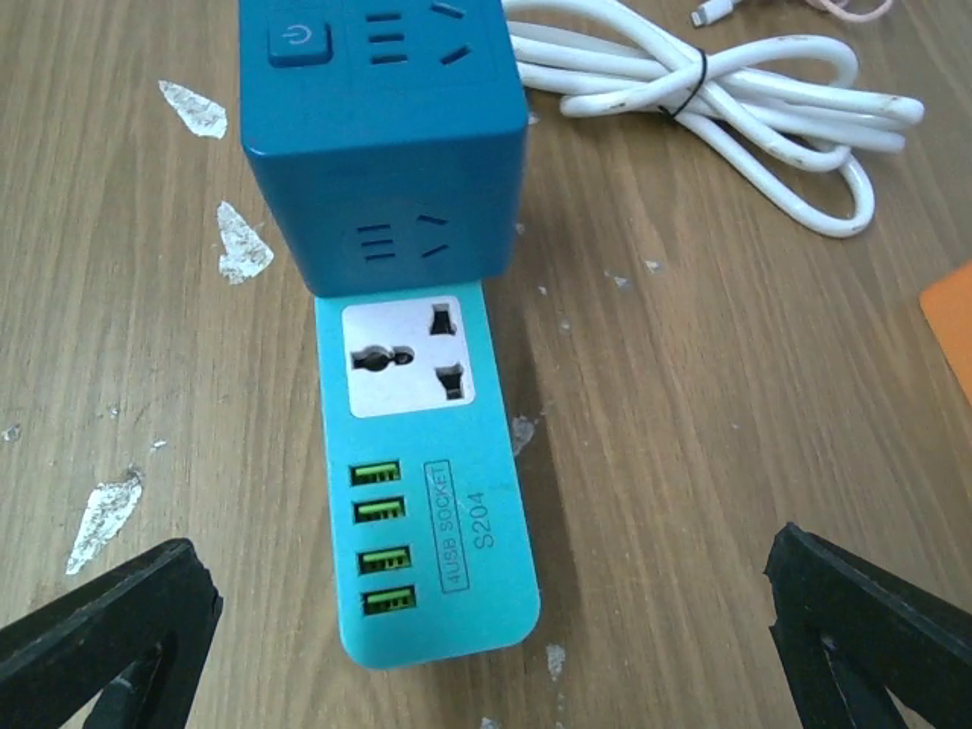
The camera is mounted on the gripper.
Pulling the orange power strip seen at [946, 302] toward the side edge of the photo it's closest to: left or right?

right

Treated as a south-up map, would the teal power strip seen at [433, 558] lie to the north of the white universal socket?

yes

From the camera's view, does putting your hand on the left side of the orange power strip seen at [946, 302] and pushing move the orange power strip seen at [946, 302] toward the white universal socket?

no

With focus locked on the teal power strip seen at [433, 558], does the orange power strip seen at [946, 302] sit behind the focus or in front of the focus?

behind the focus

